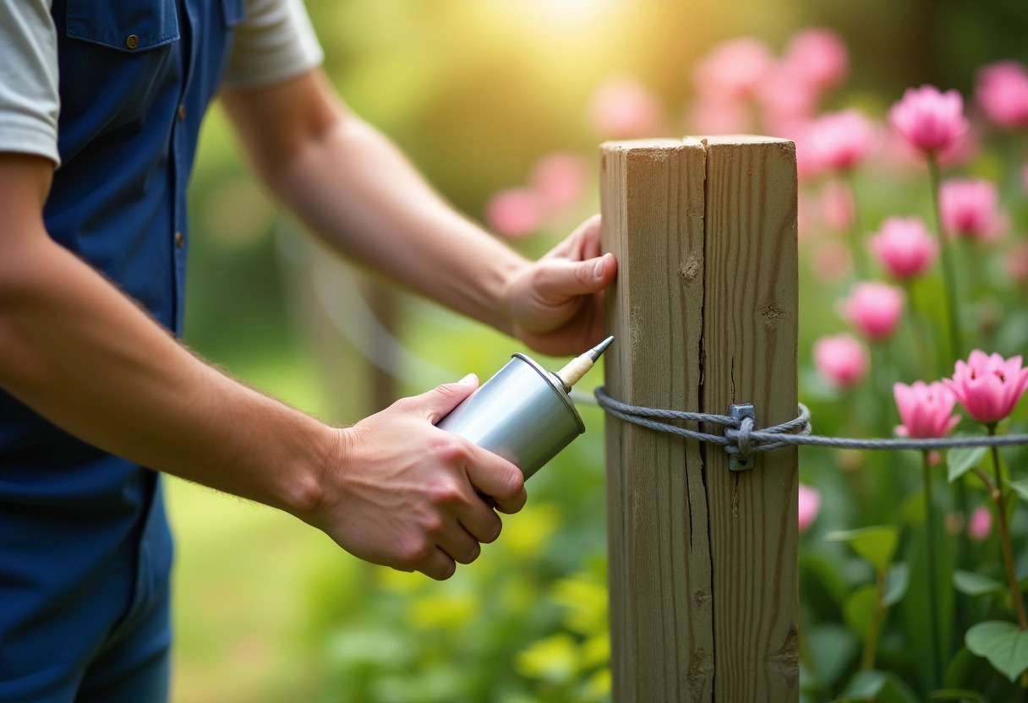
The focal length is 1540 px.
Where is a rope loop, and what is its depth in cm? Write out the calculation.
Position in the image: (731, 436)
Opposite edges: (599, 405), (807, 433)
Size in pixels = sqrt((807 - 599)^2 + (433 - 405)^2) = 210 px
Actual size: about 10.4 cm
Distance = focal length * actual size / size in pixels = 1540 * 10.4 / 210 = 76.3 cm
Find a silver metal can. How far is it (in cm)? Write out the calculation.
Position in the image: (518, 416)
Opposite edges: (439, 421), (581, 417)
Size in pixels = sqrt((581 - 439)^2 + (421 - 417)^2) = 142 px
Actual size: about 7.1 cm
Distance = focal length * actual size / size in pixels = 1540 * 7.1 / 142 = 77.0 cm
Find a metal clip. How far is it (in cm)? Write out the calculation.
Position in the image: (738, 416)
Opposite edges: (740, 470), (742, 403)
Size in pixels = sqrt((742 - 740)^2 + (470 - 403)^2) = 67 px
Actual size: about 3.3 cm
Distance = focal length * actual size / size in pixels = 1540 * 3.3 / 67 = 75.9 cm
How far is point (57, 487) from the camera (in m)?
0.784
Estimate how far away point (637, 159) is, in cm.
75.1
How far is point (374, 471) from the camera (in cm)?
75.3
